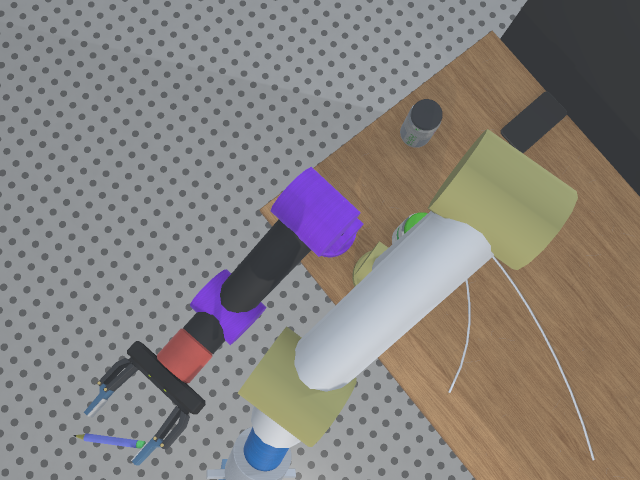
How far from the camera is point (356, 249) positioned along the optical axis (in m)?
1.208

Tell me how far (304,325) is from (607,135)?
1.130m

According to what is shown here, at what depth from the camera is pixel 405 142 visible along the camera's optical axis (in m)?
1.238

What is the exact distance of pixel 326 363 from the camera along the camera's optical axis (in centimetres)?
53.9

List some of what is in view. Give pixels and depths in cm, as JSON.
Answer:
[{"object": "phone", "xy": [533, 122], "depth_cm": 126.2}]

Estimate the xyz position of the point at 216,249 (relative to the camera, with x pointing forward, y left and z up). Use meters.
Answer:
(2.079, 0.369, -0.034)

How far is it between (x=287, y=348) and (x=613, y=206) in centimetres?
96.9

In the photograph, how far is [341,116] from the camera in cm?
217.9

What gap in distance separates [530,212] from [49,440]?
196.9 cm

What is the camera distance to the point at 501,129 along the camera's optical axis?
125.8 centimetres

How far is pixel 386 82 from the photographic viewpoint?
2.208 metres

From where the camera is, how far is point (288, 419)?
55.5cm

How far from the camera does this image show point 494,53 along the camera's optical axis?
1.292 m

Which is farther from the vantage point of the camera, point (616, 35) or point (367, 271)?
point (616, 35)

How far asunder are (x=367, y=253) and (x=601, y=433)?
0.594 m

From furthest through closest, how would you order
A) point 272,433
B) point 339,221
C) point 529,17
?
point 529,17
point 339,221
point 272,433

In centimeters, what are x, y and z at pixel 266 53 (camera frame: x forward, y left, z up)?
(220.4, 20.2, 70.5)

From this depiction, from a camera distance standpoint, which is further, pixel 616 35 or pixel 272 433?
pixel 616 35
